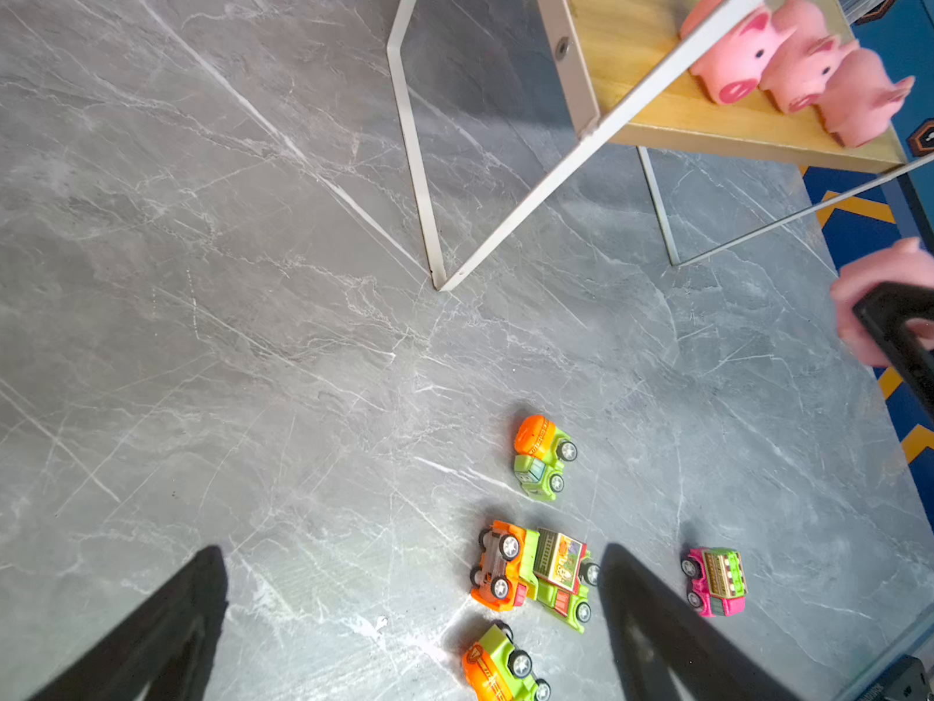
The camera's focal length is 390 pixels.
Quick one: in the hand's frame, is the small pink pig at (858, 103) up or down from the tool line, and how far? up by 0.101 m
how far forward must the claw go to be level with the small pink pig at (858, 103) 0.184 m
